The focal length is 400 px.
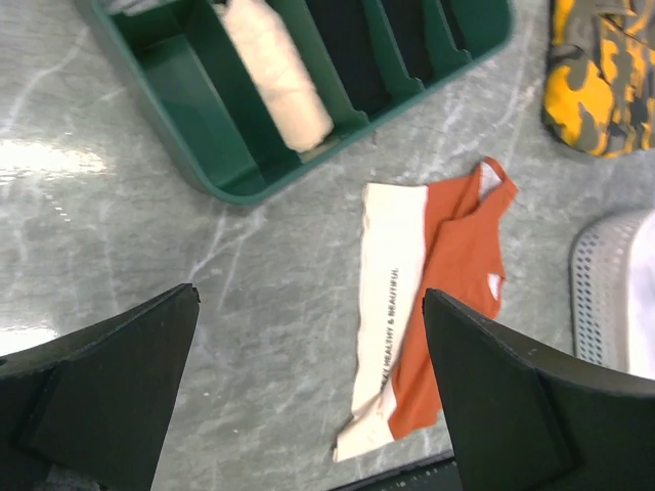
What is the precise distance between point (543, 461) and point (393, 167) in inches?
13.54

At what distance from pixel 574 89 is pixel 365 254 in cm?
33.8

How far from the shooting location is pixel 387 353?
40.7cm

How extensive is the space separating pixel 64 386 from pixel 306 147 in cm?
22.6

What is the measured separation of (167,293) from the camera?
13.2 centimetres

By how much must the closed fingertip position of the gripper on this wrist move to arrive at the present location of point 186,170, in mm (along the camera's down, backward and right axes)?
(-69, -114, -86)

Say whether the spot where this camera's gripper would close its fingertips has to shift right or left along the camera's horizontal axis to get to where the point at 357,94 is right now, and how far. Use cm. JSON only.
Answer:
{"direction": "right", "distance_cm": 3.0}

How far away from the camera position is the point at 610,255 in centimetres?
50.2

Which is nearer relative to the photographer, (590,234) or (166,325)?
(166,325)

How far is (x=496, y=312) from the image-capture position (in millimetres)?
480

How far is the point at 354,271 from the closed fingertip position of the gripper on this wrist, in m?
0.232

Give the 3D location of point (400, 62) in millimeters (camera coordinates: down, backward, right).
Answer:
(-140, -301, 56)

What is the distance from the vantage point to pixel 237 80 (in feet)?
0.865

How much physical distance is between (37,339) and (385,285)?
0.934ft

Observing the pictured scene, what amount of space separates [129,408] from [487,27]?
0.392 m

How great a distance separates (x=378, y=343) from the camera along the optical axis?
39.9 cm

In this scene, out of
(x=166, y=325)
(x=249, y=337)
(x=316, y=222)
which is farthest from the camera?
(x=316, y=222)

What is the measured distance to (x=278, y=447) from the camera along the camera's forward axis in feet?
1.166

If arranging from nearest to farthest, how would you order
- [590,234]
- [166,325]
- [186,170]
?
[166,325] → [186,170] → [590,234]

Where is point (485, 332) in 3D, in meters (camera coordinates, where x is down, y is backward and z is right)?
(0.021, -0.099, 0.040)

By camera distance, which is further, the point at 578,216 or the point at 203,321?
the point at 578,216

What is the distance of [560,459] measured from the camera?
65mm

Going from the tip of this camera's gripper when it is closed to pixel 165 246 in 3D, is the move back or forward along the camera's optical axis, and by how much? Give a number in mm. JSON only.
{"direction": "forward", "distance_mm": 144}

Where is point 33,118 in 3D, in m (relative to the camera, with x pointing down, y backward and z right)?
(-0.081, -0.248, -0.183)

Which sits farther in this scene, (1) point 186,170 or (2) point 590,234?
(2) point 590,234

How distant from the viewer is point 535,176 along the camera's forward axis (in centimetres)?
50.6

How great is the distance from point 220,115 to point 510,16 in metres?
0.255
